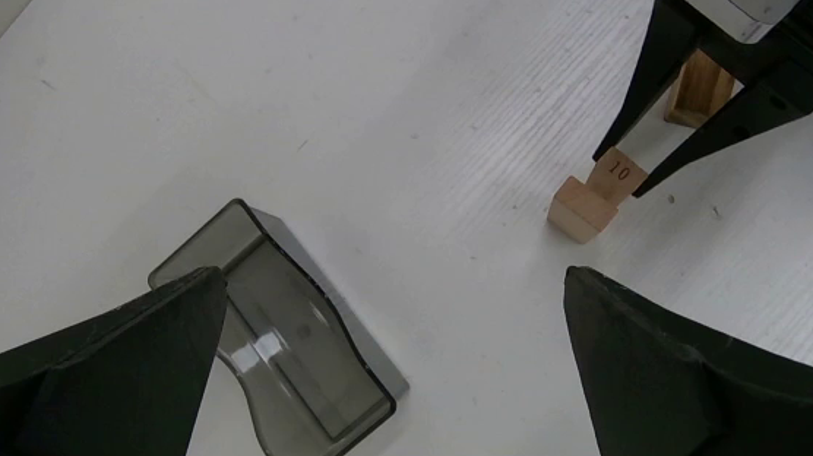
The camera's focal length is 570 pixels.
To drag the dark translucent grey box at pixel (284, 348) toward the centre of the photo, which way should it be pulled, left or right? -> right
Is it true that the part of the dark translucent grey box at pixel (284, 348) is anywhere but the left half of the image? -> no
